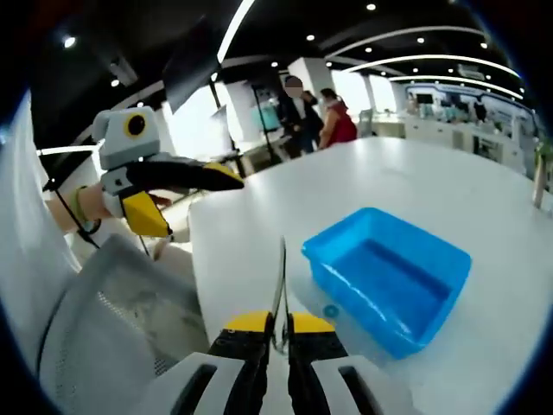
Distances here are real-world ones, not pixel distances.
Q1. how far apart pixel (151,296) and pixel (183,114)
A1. Close to 4.304 m.

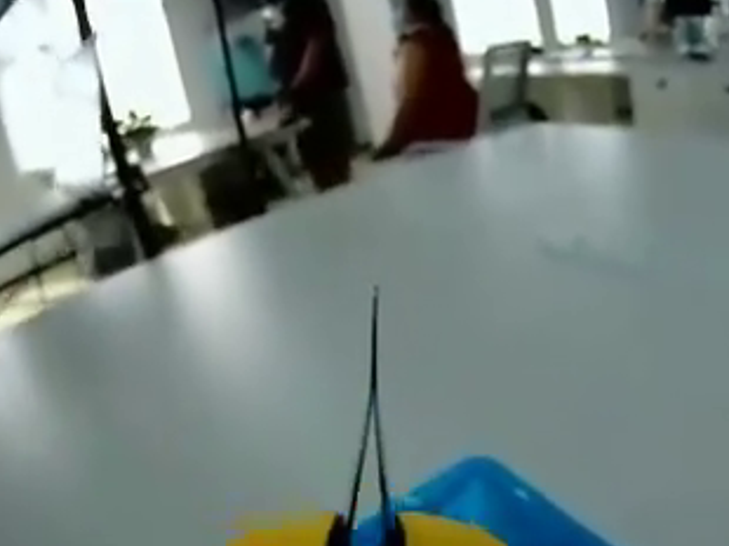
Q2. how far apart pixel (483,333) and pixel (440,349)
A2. Close to 0.037 m.

